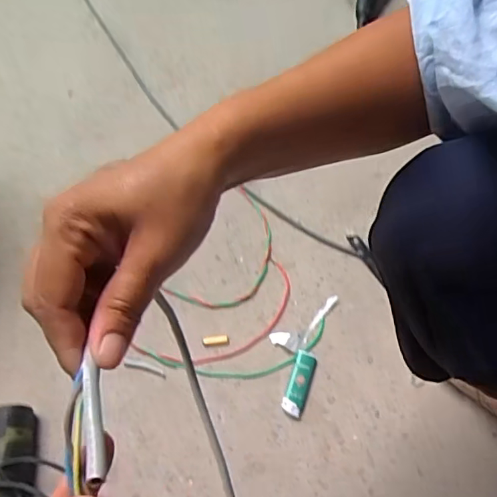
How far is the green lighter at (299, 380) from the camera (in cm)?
63.1
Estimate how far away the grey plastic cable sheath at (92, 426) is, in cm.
21.5
